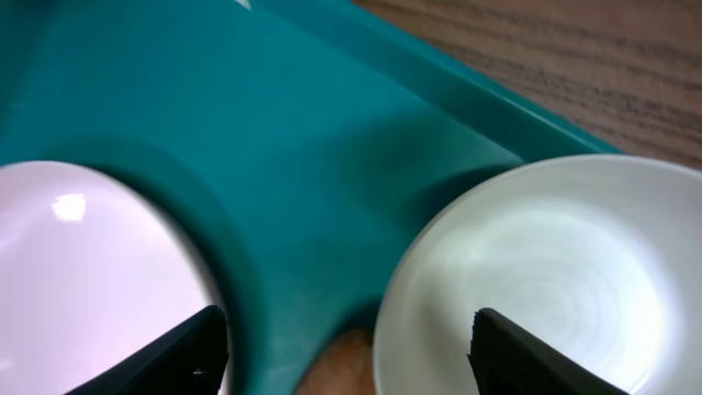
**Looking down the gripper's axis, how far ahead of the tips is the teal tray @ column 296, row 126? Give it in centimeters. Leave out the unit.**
9.0

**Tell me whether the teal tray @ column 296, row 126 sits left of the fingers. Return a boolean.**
true

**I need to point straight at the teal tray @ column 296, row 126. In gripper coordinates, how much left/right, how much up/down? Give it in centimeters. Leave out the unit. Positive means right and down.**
-2.4, -3.2

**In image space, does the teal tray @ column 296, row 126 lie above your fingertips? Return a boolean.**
true

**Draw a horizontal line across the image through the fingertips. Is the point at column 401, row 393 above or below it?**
below

